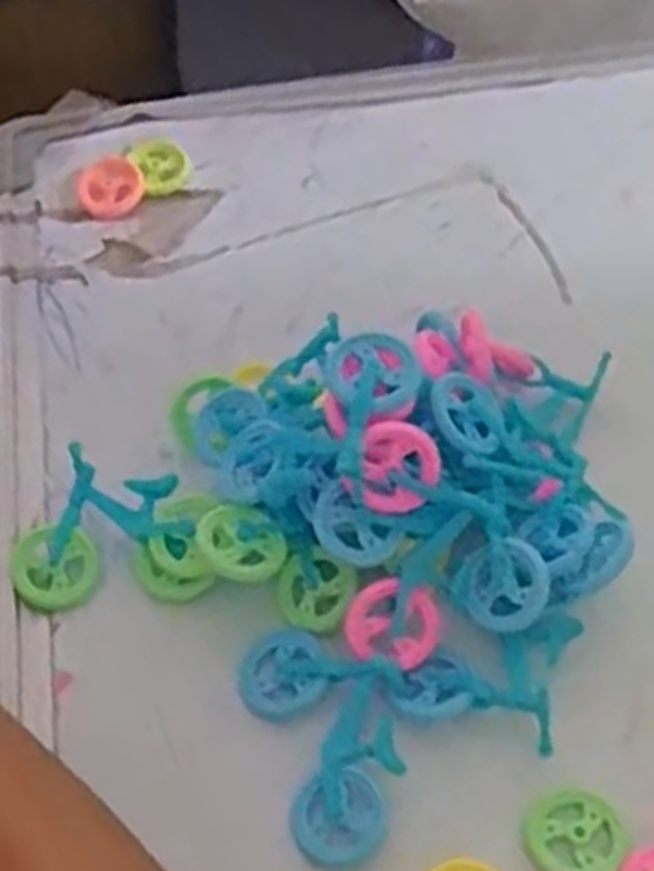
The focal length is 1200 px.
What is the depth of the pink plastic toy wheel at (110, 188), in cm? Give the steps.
Edges: (74, 189), (145, 189)
Physical span: about 3.2 cm
Span in the image = 145 - 74 = 71 px
Depth = focal length * physical span / span in the image = 1200 * 3.2 / 71 = 54.1 cm
